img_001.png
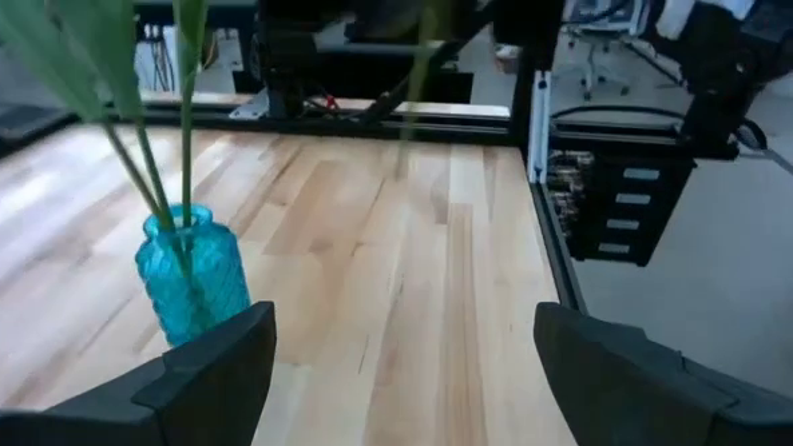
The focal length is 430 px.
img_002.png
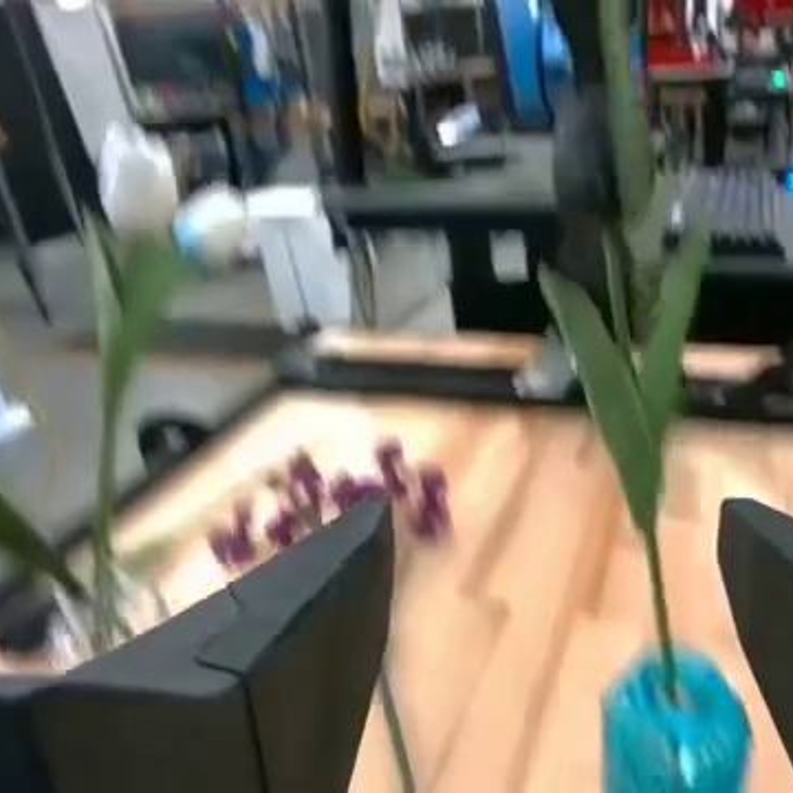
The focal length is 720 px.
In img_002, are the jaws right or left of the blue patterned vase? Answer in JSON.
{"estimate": "left"}
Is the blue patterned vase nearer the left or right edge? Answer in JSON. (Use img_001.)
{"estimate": "left"}
